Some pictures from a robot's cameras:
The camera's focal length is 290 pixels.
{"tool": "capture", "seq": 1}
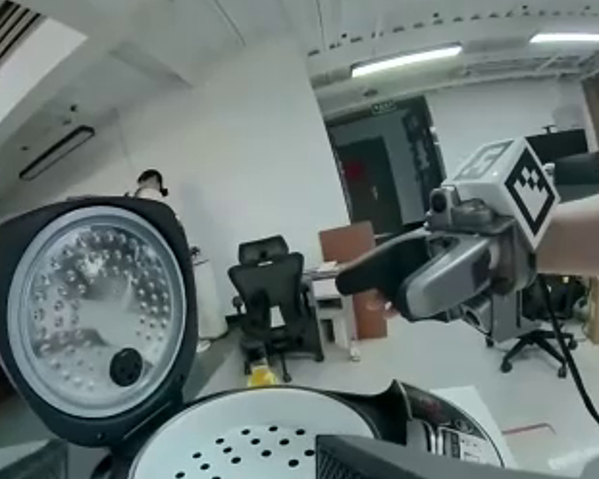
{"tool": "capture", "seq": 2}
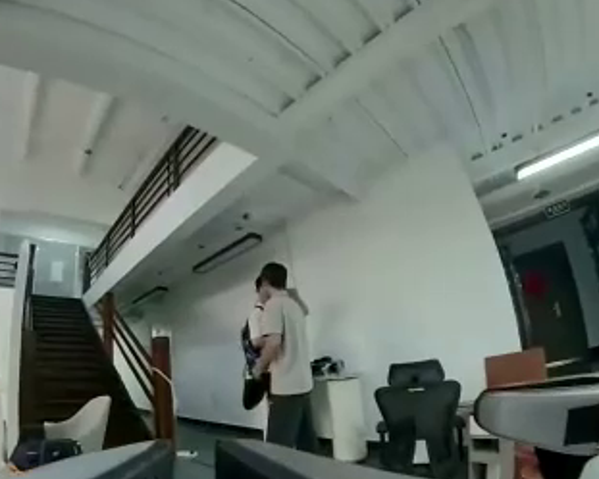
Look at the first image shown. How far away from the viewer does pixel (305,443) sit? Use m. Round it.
About 0.3 metres from the camera.
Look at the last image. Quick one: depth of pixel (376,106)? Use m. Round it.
2.3 metres or so.
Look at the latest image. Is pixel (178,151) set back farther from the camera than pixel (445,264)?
yes
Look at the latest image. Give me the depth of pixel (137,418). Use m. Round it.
The camera is 2.5 metres from pixel (137,418).
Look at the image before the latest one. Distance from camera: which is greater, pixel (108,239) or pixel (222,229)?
Pixel (222,229), by depth.
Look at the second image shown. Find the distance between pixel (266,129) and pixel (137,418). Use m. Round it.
approx 3.2 metres
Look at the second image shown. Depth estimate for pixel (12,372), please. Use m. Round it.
That's 1.4 metres.
